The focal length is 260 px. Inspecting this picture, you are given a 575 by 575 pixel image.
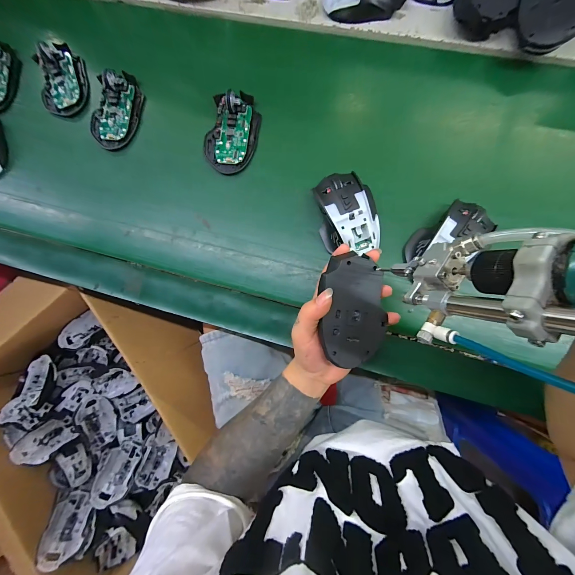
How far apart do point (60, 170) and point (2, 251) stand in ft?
0.476

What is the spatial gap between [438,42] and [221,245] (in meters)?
0.415

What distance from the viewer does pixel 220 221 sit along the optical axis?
37.6cm

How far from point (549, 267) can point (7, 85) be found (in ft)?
2.374

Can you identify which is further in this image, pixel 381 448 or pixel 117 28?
pixel 117 28

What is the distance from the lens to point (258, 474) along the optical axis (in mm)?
320

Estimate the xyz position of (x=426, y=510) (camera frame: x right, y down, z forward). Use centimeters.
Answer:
(13.5, 21.6, 25.5)

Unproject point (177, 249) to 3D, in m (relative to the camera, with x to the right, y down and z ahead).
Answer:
(-0.154, -0.053, 0.368)

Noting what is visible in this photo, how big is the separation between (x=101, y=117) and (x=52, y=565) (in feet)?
2.588

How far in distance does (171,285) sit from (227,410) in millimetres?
218

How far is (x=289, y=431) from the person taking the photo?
318mm

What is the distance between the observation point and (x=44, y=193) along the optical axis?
1.326 feet

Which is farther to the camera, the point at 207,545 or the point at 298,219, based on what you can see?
the point at 298,219

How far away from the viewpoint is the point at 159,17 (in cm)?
44.8

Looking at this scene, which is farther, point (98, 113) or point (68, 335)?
point (68, 335)

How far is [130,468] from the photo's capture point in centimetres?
57.6

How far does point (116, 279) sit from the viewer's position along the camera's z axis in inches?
14.50

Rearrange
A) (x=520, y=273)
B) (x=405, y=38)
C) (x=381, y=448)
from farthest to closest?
(x=405, y=38) → (x=381, y=448) → (x=520, y=273)

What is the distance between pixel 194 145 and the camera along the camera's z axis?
0.416 metres

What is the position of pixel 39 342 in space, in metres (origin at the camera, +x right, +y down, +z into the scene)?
(-0.575, 0.127, 0.608)

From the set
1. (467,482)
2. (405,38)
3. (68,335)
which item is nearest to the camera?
(467,482)

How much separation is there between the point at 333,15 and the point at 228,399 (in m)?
0.590

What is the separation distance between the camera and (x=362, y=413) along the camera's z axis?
0.467 metres
